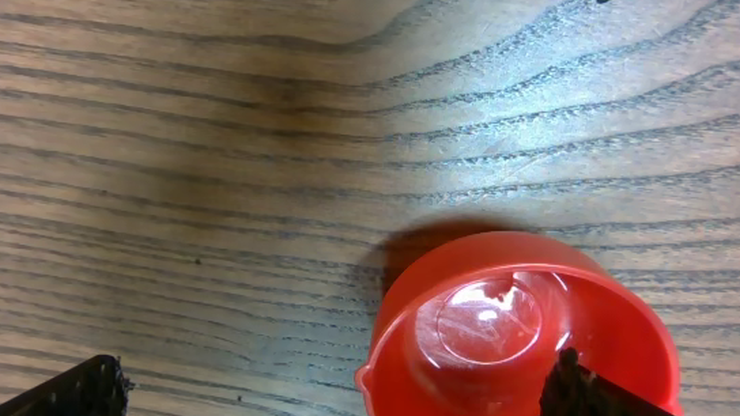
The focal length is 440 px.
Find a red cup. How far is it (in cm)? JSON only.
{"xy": [503, 298], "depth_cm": 11.7}
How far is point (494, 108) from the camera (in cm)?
10.9
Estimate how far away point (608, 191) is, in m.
0.11
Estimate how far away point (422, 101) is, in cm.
11.1
